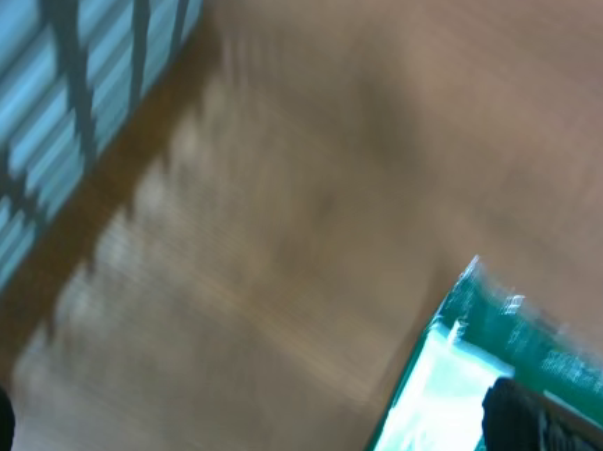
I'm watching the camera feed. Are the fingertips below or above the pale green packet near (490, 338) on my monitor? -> The fingertips appear below the pale green packet near (490, 338) in the image.
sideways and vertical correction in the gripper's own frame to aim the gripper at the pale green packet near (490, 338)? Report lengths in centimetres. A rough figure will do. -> The gripper should go 14 centimetres right and 9 centimetres down.
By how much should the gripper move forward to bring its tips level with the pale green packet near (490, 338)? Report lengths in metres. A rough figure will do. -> 0.14 metres or so.
